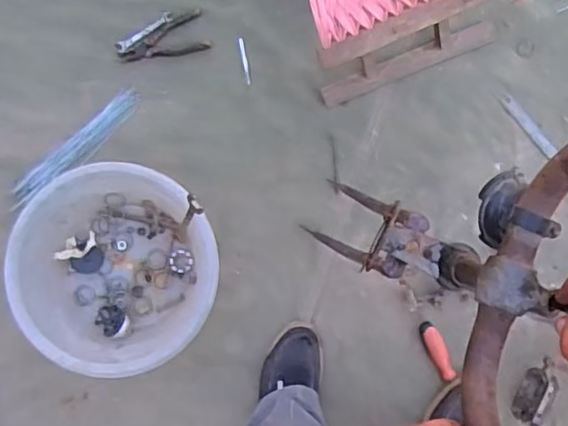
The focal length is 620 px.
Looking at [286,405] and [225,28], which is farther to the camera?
[225,28]

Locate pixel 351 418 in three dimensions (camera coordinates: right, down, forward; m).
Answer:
(0.121, 0.365, 1.100)

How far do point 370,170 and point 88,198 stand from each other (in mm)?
487

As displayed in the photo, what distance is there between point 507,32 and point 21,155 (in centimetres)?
87.9

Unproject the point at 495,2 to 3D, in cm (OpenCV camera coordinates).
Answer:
(36.6, -36.4, 106.6)

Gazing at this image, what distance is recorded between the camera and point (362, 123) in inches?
42.05

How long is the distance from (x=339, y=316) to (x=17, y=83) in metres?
0.69

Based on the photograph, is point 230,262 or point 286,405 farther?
point 230,262

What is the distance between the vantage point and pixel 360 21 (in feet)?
2.63

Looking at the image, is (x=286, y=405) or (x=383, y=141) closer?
(x=286, y=405)

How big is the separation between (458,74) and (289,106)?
29.7 centimetres

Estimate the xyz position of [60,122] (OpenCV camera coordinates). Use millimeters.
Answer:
(-392, -160, 1111)

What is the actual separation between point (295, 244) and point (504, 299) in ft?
2.37

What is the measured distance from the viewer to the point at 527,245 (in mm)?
392

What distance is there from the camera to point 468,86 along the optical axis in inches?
42.11

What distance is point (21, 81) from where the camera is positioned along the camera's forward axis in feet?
3.61

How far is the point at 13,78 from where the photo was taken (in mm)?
1098

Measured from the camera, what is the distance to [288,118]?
3.576ft

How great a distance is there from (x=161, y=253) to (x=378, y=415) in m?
0.48

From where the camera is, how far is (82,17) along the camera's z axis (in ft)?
3.55

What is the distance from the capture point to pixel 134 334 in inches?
42.73
